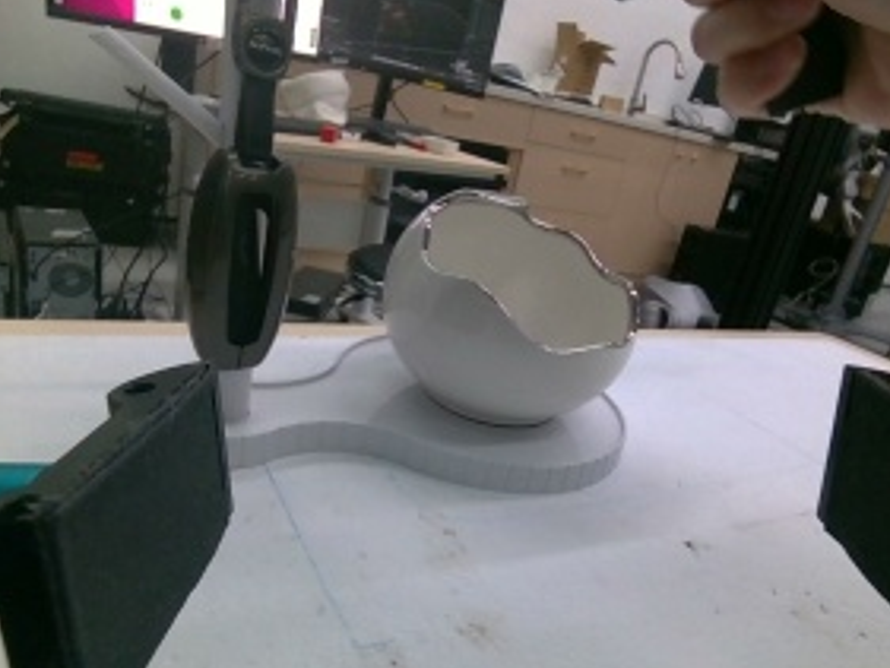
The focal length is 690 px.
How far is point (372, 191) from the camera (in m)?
2.200
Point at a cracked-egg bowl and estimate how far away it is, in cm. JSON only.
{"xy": [505, 318], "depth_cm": 31.0}
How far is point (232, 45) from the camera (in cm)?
25.7
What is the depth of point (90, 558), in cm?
6.2
